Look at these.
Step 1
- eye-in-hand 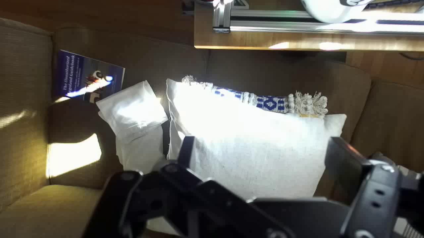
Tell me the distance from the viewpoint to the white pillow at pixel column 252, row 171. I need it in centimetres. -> roughly 56.5 cm
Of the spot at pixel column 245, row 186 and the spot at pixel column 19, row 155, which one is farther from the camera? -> the spot at pixel column 19, row 155
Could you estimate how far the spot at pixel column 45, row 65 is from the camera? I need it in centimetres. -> roughly 84.8 cm
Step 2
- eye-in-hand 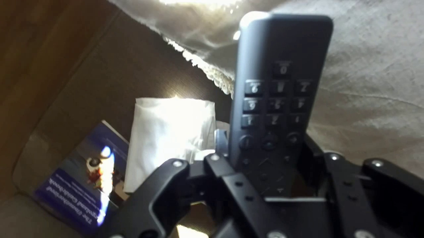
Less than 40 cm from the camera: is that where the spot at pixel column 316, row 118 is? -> yes
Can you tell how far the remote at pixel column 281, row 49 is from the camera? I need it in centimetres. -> roughly 11.5 cm
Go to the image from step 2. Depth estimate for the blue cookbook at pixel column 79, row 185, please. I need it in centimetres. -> roughly 52.3 cm
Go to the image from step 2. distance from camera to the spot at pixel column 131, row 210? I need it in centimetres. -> roughly 8.8 cm
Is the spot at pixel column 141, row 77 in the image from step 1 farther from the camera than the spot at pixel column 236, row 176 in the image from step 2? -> yes
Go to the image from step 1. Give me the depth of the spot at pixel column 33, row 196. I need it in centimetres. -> roughly 88.2 cm
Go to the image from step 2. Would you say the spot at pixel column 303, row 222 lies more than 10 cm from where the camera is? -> no
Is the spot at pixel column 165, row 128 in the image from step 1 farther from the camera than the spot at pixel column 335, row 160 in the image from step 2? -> yes
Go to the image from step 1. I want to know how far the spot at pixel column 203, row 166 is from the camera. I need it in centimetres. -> roughly 57.5 cm
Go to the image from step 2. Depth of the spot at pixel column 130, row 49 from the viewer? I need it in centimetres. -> roughly 47.1 cm
